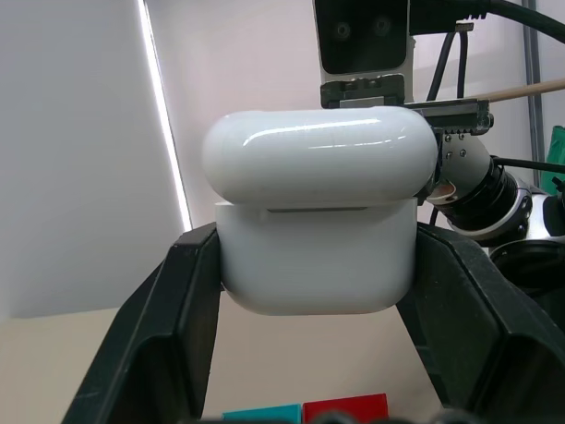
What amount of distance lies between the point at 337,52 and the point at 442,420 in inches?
5.94

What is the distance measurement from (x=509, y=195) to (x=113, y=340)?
302 millimetres

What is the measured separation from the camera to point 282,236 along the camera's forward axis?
0.09 metres

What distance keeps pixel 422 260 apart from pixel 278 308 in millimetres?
37

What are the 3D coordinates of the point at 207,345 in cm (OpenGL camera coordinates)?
(-1.6, -2.9, -7.8)

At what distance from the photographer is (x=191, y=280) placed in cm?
6.9

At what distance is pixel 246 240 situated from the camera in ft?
0.29

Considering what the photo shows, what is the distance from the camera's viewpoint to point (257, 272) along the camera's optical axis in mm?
89

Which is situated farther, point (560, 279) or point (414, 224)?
point (560, 279)

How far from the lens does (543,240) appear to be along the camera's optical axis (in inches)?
10.93

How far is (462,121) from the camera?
14.9 cm

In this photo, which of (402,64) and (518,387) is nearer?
(518,387)

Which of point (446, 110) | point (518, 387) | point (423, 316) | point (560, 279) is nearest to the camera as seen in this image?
point (518, 387)

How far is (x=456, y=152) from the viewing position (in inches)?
10.07

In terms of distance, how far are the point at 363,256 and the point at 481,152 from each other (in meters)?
0.23

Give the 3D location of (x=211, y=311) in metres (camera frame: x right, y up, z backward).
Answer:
(-0.017, -0.024, -0.086)

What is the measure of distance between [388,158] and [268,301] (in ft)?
0.15

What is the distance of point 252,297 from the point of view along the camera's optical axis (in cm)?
9.0

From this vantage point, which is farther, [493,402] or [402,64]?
[402,64]

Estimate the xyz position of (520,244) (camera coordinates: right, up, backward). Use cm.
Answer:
(18.8, -2.6, -28.6)

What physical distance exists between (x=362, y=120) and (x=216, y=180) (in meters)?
0.03

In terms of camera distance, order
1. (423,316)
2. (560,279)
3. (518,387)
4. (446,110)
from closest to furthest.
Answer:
(518,387), (423,316), (446,110), (560,279)

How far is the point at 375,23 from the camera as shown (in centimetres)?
15.5
